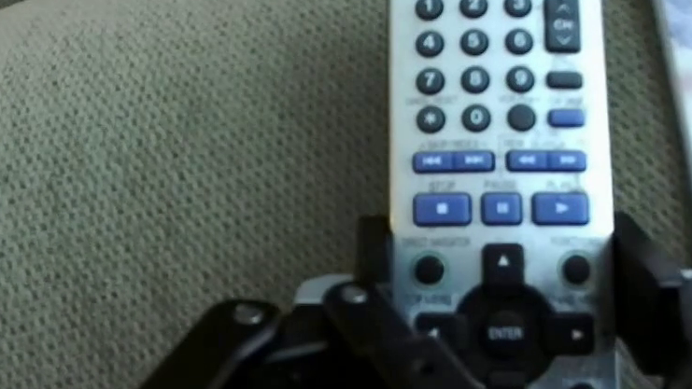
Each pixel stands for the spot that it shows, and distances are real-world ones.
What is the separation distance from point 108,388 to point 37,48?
0.11m

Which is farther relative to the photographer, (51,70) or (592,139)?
(51,70)

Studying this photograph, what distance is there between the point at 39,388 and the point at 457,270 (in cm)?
11.4

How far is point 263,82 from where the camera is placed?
196 millimetres

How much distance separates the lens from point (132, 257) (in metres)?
0.19

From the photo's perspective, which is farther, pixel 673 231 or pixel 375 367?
pixel 673 231

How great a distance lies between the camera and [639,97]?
18.3 cm

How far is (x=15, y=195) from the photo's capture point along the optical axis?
0.642 ft

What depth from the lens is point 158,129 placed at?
196mm

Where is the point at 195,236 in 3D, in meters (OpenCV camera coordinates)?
(-0.040, 0.011, 0.187)

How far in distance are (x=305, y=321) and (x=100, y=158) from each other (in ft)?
0.33

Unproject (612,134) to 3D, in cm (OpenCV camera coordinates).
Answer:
(7.2, -1.6, 18.2)

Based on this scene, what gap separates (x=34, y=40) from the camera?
0.725ft

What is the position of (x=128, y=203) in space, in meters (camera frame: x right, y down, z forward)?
(-0.059, 0.002, 0.190)

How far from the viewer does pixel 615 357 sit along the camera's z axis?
0.15m

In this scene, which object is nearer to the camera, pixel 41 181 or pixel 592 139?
pixel 592 139

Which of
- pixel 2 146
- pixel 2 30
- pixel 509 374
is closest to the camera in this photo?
pixel 509 374

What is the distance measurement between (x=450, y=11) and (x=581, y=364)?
0.279ft

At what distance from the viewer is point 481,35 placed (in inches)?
6.19

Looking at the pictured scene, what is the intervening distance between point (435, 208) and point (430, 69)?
32 millimetres

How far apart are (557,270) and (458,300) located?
0.075 feet

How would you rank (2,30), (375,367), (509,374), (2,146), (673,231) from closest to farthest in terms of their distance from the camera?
(375,367), (509,374), (673,231), (2,146), (2,30)

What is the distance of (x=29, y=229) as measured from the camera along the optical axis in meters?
0.19
